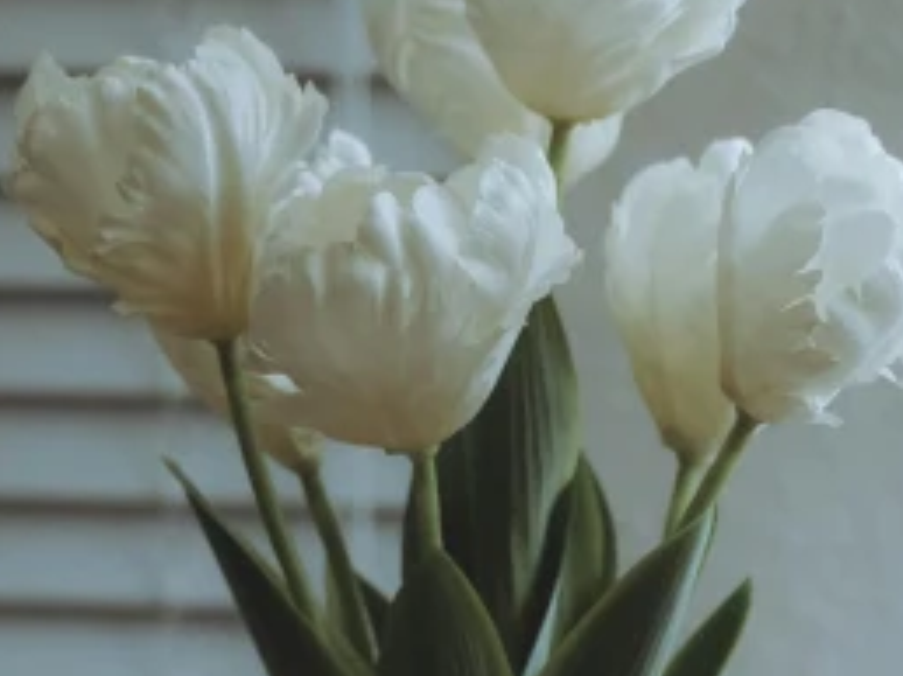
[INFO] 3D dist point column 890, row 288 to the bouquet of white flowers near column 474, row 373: 0.100 m
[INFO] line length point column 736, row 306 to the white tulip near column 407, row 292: 0.089 m
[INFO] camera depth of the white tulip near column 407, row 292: 1.111 m
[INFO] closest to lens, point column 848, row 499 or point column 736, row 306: Point column 736, row 306
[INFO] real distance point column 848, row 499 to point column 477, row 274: 0.324 m
